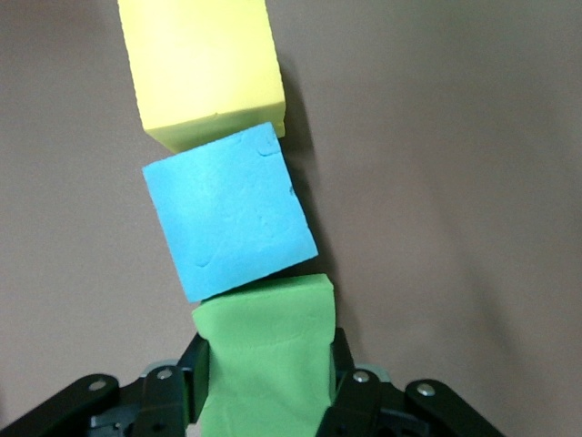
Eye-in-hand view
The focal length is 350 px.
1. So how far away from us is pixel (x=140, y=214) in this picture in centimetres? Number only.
20.4
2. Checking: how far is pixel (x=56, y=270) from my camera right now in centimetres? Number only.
20.1
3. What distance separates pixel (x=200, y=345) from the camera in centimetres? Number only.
13.9
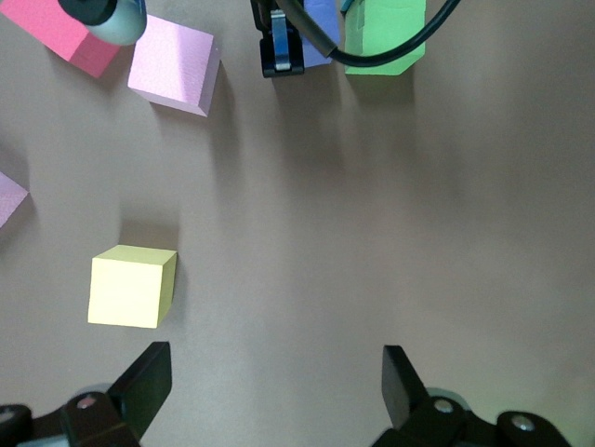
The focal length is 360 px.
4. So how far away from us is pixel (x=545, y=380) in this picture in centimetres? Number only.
47.2
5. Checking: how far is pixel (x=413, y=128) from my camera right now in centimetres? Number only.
39.9
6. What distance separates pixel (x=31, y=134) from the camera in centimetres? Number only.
34.8
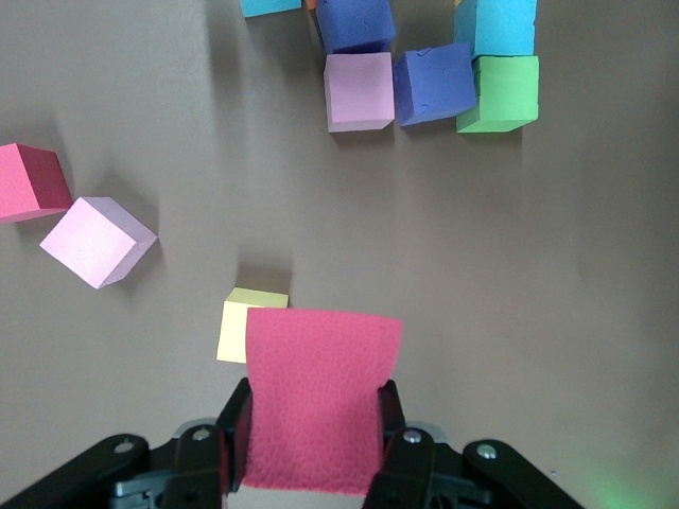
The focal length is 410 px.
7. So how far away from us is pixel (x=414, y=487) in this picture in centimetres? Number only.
8.8
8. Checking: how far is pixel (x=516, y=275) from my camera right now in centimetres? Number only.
48.5
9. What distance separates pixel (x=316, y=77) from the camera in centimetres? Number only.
43.0
